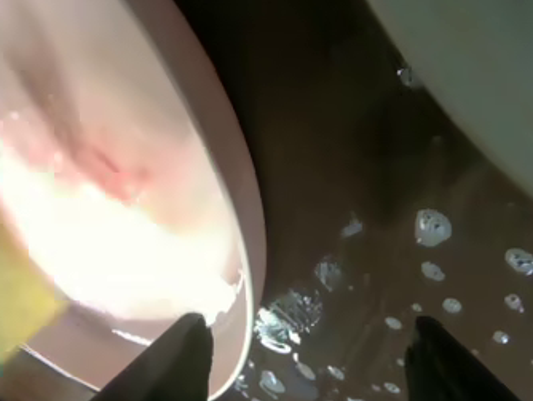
forward end effector travel left to the wet tray seen at (469, 264) (meters): 0.018
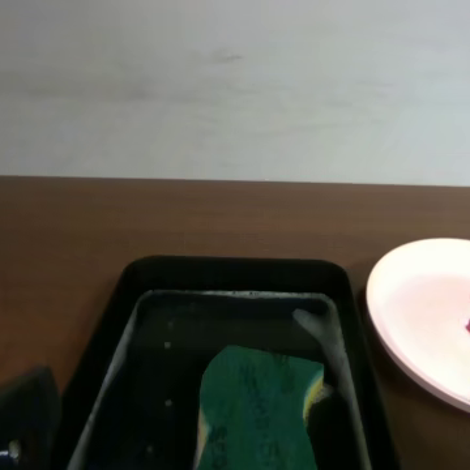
forward end effector travel left to the tray seen at (230, 273) (meters): 0.255
